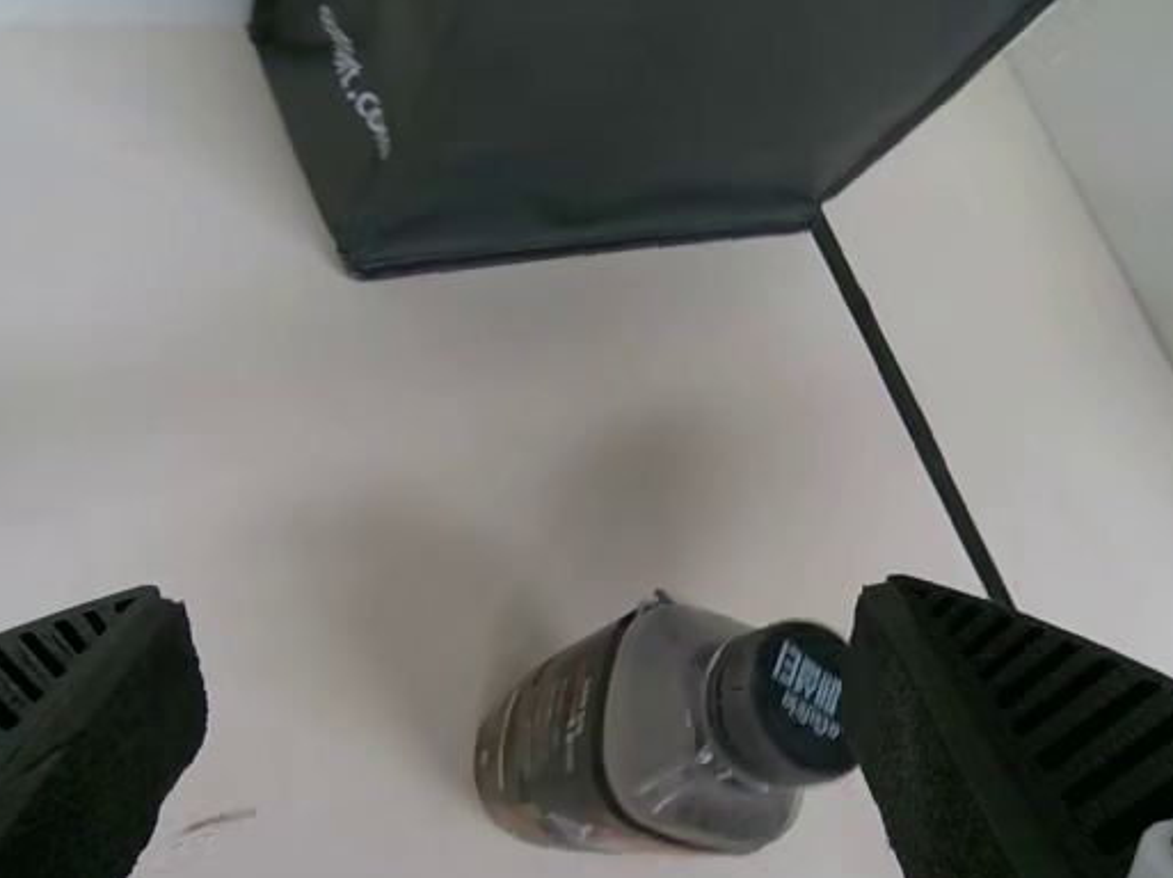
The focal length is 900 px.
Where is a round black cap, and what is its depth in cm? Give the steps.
Location: (776, 687)
Opposite edges: (774, 626), (784, 786)
Apparent size = √((784 - 774)² + (786 - 626)²) = 160 px
Actual size ≈ 3.7 cm
Depth = focal length × actual size / apparent size = 900 × 3.7 / 160 = 20.8 cm
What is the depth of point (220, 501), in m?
0.324
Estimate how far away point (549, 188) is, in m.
0.388
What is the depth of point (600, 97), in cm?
34.1
